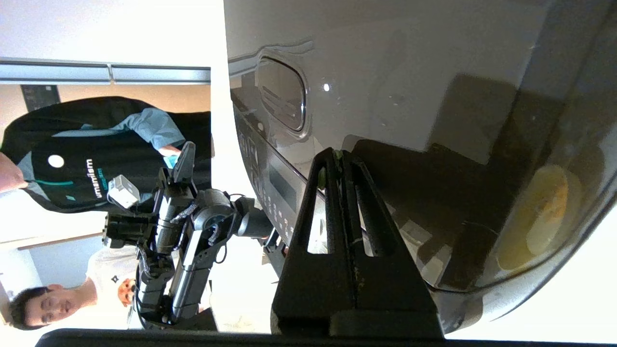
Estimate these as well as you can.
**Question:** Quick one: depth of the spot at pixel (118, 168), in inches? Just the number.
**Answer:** 42.9

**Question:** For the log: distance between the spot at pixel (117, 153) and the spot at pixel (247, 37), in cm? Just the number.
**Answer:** 106.6

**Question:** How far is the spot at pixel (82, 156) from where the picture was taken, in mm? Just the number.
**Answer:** 1044

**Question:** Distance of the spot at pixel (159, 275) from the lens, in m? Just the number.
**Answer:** 0.555

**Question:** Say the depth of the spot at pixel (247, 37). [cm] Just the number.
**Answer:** 22.0

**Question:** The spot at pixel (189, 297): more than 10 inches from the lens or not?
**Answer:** yes

